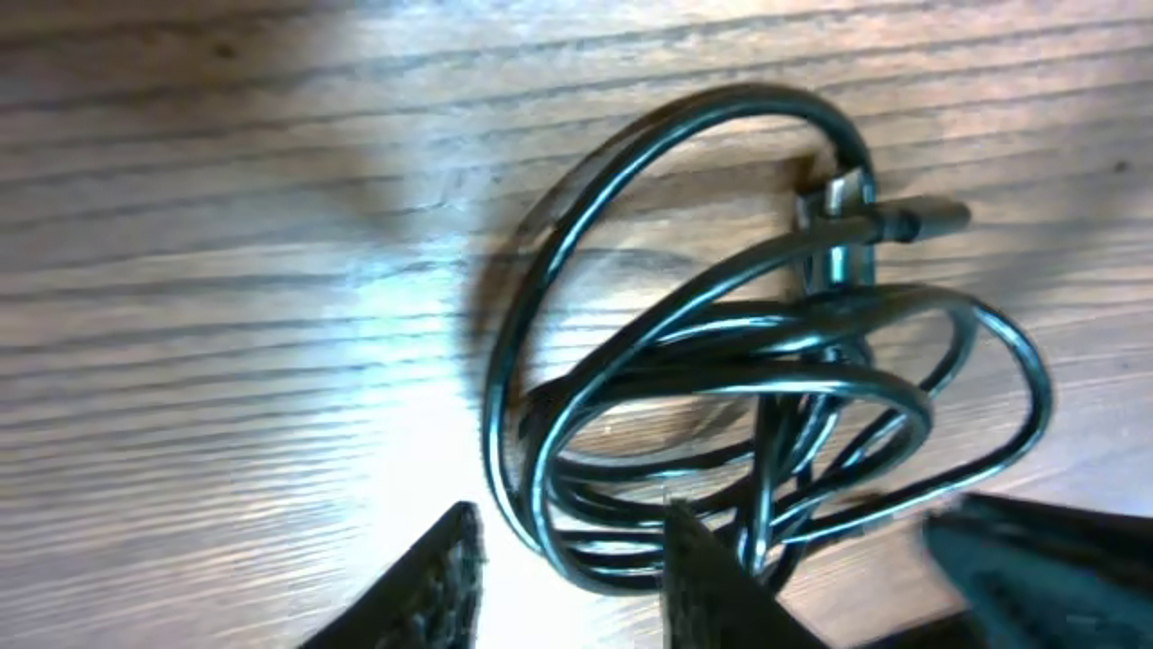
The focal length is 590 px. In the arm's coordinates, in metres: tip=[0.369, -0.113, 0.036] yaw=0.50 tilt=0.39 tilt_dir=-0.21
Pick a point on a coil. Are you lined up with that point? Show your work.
Coil: at (723, 415)
Going straight down, the gripper lands at: (537, 424)
Offset right in the picture ≈ 0.058 m
Offset up in the picture ≈ -0.040 m
Picture right, in the arm's axes = (cos(yaw), sin(yaw)) = (cos(0.50), sin(0.50)) = (0.878, 0.479)
Picture up, in the arm's axes = (-sin(yaw), cos(yaw)) = (-0.479, 0.878)
Move = offset right × picture right + offset up × picture up = 0.058 × (0.878, 0.479) + (-0.040) × (-0.479, 0.878) = (0.070, -0.007) m
Target = tip + move = (0.369, -0.113) + (0.070, -0.007) = (0.439, -0.120) m
Length of the move = √(0.070² + (-0.007)²) = 0.070 m
Lined up (within 0.02 m)? 0.070 ≥ 0.02, so no
